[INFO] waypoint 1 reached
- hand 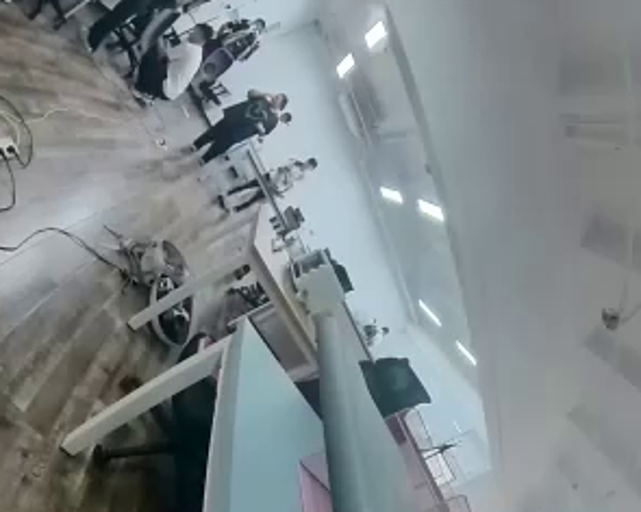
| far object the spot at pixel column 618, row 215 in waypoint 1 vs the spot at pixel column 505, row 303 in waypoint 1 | The spot at pixel column 505, row 303 in waypoint 1. |
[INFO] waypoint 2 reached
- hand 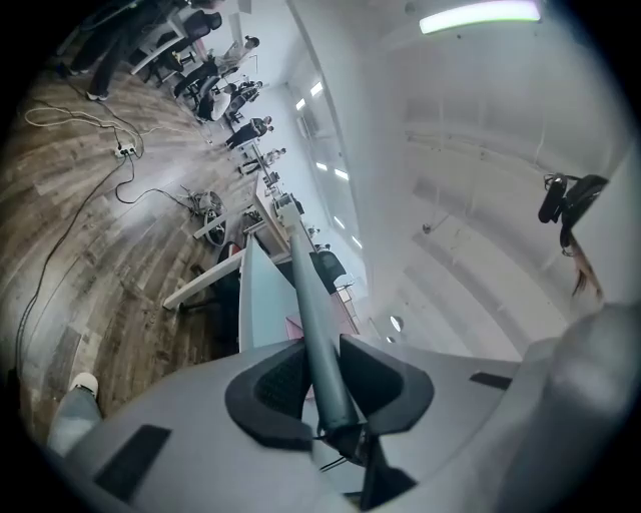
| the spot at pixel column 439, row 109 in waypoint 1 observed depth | 8 ft. |
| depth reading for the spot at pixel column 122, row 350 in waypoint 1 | 5 ft. |
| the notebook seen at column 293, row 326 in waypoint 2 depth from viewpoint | 2 ft. |
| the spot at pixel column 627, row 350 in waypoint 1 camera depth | 8 ft. |
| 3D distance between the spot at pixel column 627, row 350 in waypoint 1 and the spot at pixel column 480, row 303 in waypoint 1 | 6 ft. |
